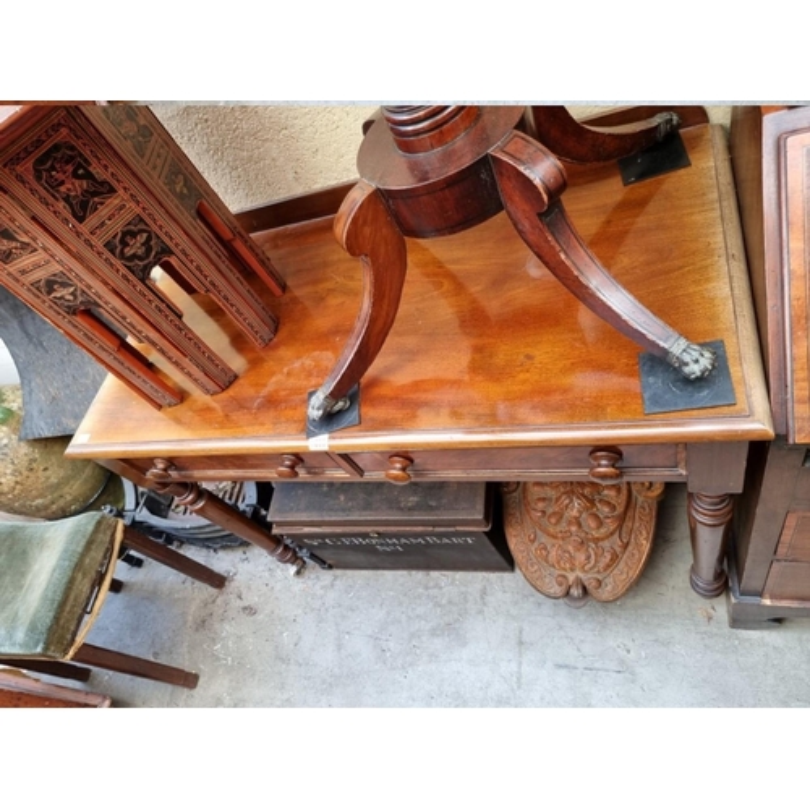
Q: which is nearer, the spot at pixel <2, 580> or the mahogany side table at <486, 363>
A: the mahogany side table at <486, 363>
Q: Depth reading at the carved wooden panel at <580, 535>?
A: approximately 2.09 m
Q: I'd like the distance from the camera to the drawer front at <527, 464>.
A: approximately 1.64 m
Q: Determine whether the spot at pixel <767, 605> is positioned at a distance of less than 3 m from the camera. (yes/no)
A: yes
